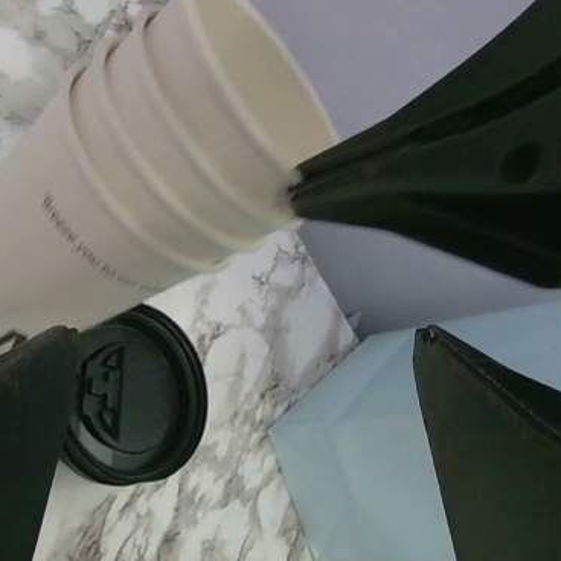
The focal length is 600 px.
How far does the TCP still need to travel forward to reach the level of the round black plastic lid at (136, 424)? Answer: 2.1 in
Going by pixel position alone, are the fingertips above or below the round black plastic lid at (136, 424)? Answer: Above
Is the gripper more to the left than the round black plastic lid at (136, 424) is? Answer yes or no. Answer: No
